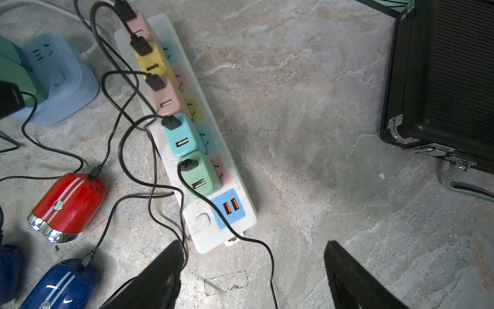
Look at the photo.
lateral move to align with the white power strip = left: 5 centimetres
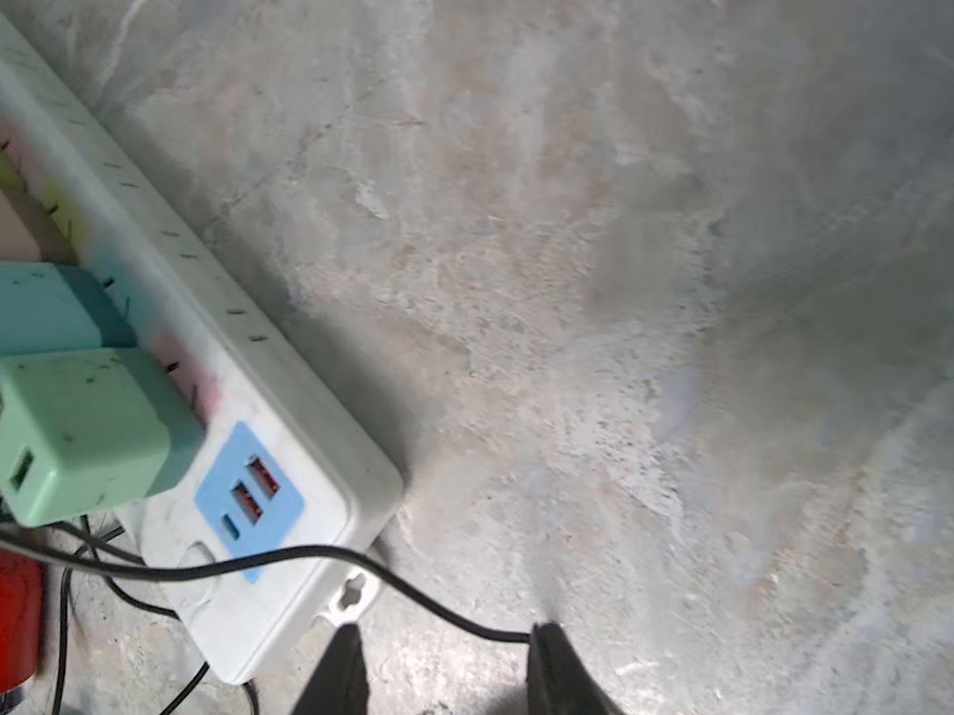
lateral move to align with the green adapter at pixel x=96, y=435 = left: 9 centimetres
